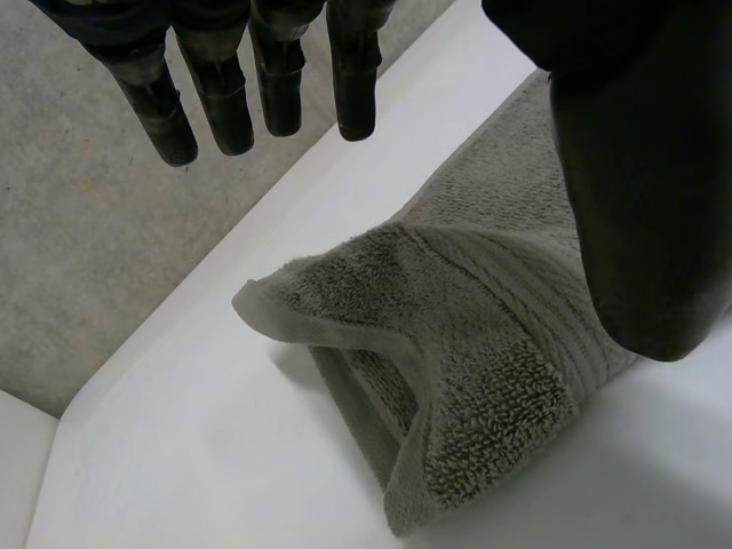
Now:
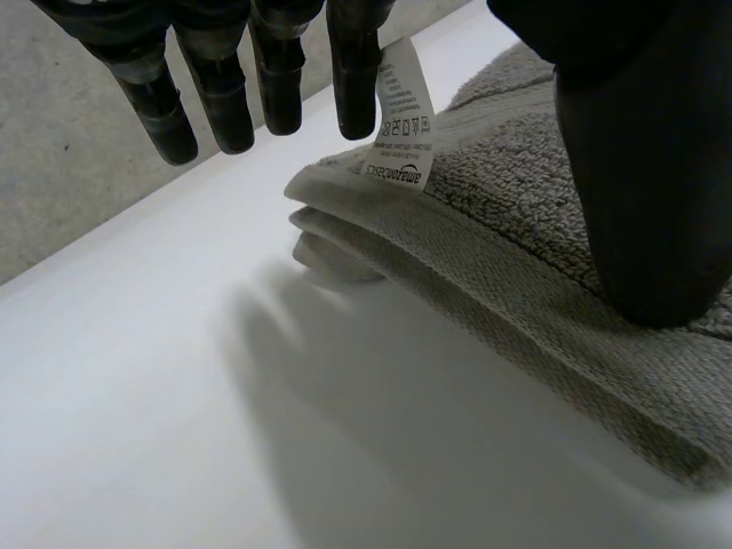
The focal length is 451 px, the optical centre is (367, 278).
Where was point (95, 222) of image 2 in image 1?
[221, 233]
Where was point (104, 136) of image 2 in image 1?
[215, 151]
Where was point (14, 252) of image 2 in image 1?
[160, 275]
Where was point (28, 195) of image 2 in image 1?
[162, 220]
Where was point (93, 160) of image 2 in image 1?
[209, 176]
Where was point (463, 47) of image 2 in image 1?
out of view
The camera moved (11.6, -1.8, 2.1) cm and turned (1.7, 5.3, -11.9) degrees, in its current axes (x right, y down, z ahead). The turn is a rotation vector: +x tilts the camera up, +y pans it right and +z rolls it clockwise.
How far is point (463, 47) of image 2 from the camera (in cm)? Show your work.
Same point in image 1: out of view, so can't triangulate
Depth by eye ~ 62.0 cm
